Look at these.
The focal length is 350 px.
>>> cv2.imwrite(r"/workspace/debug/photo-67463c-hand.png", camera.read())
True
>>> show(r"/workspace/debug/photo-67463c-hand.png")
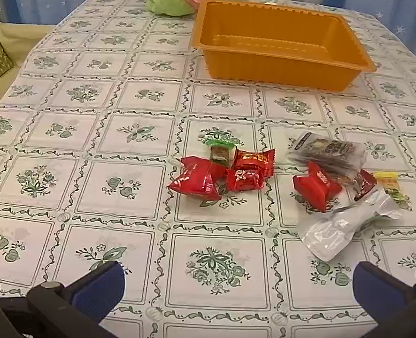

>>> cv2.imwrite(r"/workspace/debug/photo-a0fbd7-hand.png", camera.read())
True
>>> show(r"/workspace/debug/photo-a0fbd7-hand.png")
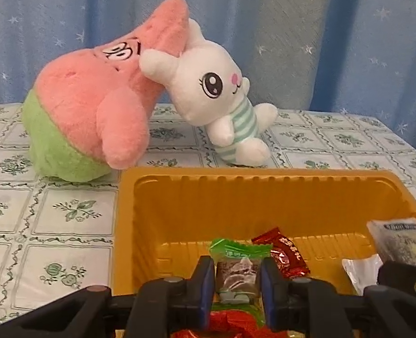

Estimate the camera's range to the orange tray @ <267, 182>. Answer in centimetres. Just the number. 30.5
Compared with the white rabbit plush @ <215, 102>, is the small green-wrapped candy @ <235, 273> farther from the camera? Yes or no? no
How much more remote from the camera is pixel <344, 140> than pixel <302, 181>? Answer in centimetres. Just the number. 24.0
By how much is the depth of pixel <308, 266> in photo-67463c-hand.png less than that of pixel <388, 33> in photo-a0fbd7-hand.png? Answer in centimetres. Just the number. 31.4
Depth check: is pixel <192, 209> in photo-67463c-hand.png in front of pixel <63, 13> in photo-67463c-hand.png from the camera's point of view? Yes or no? yes
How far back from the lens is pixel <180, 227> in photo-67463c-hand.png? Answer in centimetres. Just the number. 32.4
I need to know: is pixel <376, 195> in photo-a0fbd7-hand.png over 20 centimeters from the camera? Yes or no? yes
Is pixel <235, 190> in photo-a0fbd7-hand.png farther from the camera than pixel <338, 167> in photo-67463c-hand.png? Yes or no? no
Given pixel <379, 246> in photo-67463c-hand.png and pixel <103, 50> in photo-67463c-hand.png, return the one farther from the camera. pixel <103, 50> in photo-67463c-hand.png
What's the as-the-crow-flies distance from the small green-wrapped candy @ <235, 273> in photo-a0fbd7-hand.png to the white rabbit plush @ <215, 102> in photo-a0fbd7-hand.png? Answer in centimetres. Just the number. 27.5
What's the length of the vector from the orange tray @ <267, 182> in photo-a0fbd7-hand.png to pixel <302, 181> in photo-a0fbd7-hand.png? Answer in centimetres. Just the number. 3.3
